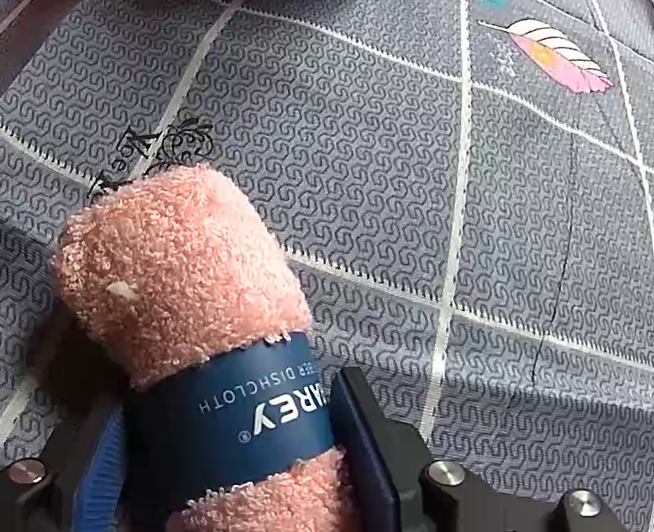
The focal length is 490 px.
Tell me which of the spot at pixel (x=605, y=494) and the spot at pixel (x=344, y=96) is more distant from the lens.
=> The spot at pixel (x=344, y=96) is further.
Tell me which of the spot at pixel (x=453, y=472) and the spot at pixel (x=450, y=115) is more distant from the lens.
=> The spot at pixel (x=450, y=115) is further.
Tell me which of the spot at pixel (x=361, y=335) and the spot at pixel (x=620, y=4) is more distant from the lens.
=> The spot at pixel (x=620, y=4) is further.
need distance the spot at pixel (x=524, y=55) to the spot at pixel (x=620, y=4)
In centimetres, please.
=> 16.9 centimetres or so.
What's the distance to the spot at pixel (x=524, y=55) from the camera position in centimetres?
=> Maybe 21.6 centimetres.
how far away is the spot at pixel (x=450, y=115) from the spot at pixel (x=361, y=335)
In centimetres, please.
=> I'd say 10.0 centimetres.
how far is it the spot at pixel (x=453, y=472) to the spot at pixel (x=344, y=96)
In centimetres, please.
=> Close to 13.9 centimetres.
